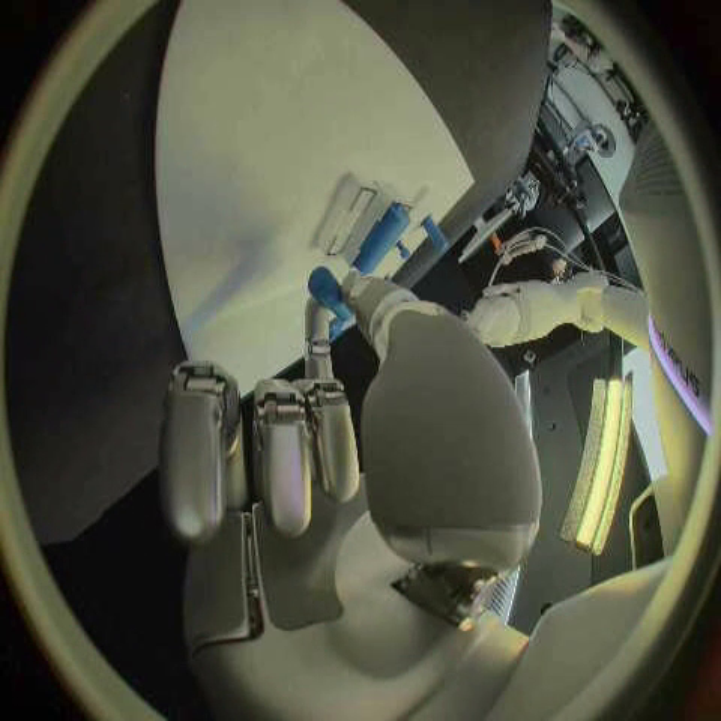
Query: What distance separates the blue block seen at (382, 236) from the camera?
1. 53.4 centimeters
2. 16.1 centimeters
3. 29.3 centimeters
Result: 2
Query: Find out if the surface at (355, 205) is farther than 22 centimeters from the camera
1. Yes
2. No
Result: 2
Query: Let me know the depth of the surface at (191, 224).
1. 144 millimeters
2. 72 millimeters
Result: 2
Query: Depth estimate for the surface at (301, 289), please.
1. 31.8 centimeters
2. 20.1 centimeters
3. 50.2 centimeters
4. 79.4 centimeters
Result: 2
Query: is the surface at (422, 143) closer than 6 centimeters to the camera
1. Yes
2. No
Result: 2
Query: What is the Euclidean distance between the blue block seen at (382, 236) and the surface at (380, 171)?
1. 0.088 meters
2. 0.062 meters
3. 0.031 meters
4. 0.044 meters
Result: 4
